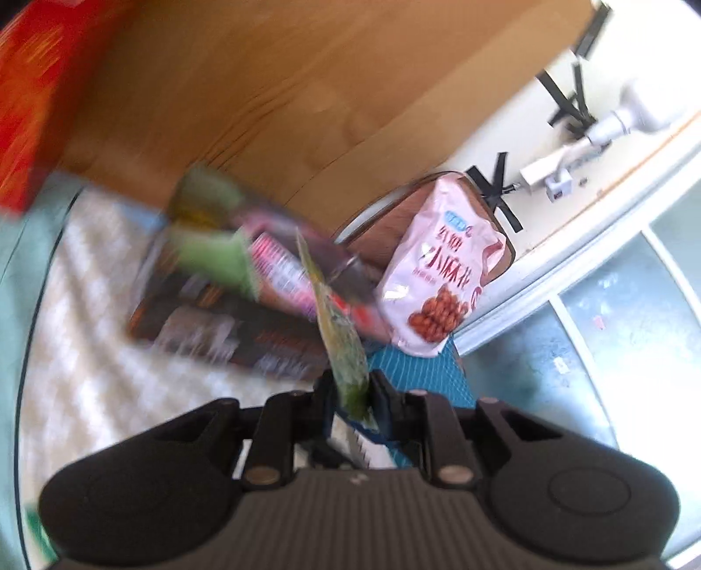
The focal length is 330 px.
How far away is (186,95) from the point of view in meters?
0.202

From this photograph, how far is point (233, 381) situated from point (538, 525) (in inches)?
8.44

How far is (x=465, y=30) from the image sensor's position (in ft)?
0.689

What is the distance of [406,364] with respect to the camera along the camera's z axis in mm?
417

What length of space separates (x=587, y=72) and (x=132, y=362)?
1.901 ft

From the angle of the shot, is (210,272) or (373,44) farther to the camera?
(373,44)

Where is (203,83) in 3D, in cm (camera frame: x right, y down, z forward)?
(-12.8, -17.7, 20.0)

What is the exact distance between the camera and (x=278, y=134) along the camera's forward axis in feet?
0.880

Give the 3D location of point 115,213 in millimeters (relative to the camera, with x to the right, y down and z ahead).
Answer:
(-196, -70, 202)

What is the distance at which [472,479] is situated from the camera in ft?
0.186

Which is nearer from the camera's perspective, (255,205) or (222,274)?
(222,274)

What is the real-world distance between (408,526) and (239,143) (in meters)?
0.310

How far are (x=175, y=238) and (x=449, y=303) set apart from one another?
33.8 centimetres

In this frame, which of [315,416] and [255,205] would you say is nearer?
[315,416]

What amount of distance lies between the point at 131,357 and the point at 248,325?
8.0cm

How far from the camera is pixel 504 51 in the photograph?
0.233 meters

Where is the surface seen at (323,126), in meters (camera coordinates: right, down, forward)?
(-0.033, -0.162, 0.273)

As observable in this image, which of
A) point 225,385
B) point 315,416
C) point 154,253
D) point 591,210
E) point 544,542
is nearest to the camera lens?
point 544,542

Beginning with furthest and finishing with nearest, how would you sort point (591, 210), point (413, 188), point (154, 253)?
point (591, 210), point (413, 188), point (154, 253)

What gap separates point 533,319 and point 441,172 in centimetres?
39.8

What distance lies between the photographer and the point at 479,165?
0.385 m

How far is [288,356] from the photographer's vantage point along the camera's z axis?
230 mm

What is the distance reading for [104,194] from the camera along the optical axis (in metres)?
0.200
